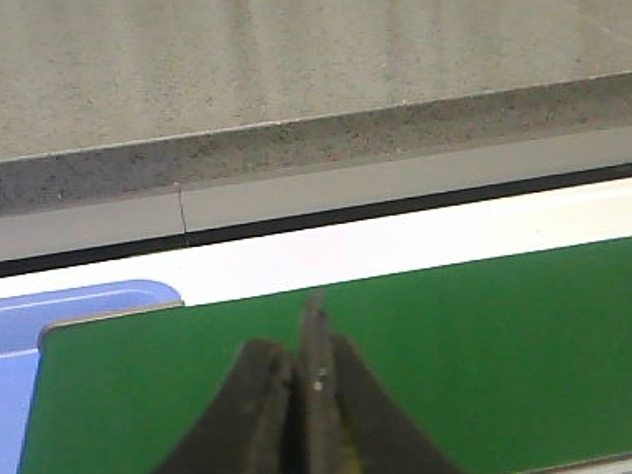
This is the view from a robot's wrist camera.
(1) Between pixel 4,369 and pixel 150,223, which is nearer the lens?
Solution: pixel 4,369
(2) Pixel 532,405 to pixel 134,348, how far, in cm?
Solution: approximately 20.0 cm
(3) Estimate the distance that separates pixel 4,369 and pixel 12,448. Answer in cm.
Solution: approximately 7.4 cm
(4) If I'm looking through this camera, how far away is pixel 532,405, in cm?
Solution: approximately 36.6 cm
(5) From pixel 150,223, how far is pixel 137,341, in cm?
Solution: approximately 20.4 cm
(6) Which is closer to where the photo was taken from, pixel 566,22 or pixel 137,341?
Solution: pixel 137,341
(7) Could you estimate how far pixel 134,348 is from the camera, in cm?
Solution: approximately 42.2 cm
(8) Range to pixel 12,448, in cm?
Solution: approximately 45.6 cm
